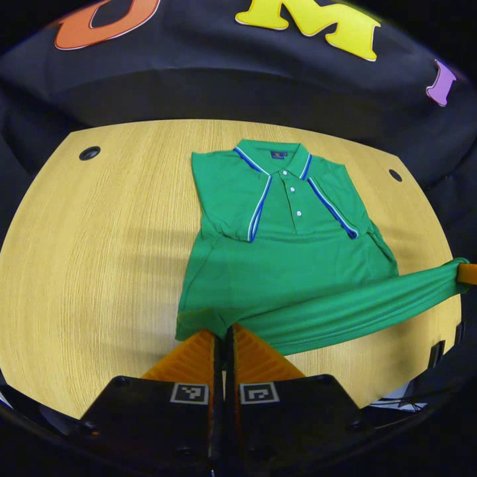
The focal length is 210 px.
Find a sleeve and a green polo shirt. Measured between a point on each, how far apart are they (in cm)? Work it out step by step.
Sleeve: at (232, 187), depth ≈ 35.2 cm
Green polo shirt: at (291, 264), depth ≈ 29.0 cm
Difference in the image plane ≈ 16.4 cm
Depth difference = 35.2 - 29.0 = 6.2 cm
Distance = √(difference in the image plane² + depth difference²) = √(16.4² + 6.2²) = 17.5 cm
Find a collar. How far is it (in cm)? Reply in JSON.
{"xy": [252, 150], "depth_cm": 40.6}
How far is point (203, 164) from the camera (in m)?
0.373
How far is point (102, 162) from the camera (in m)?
0.364
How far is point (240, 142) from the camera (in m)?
0.412
